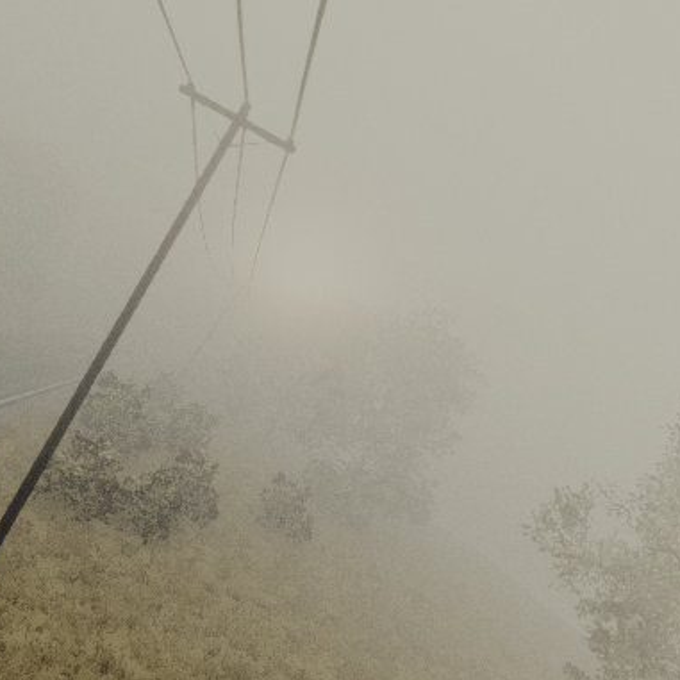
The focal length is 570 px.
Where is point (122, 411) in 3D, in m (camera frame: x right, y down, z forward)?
(-9.80, 3.19, 24.50)

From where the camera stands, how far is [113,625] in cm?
1330

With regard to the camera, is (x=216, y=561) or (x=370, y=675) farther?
(x=216, y=561)

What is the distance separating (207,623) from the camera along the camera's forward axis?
15.7 m

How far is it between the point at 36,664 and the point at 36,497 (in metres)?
7.29

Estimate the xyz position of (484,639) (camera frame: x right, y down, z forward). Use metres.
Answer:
(6.63, 14.31, 29.29)

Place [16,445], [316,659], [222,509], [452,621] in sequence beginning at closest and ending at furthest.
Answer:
[316,659]
[16,445]
[222,509]
[452,621]

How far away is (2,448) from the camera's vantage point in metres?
18.2

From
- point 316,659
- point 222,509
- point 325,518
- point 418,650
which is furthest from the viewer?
point 325,518

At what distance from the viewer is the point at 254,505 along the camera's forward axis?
2957 centimetres

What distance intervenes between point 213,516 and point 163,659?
1010cm

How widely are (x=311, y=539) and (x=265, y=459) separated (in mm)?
14039

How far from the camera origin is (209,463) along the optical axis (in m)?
22.9

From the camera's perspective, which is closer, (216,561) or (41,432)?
(216,561)

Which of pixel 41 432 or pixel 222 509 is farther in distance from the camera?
pixel 222 509

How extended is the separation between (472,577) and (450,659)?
20274mm
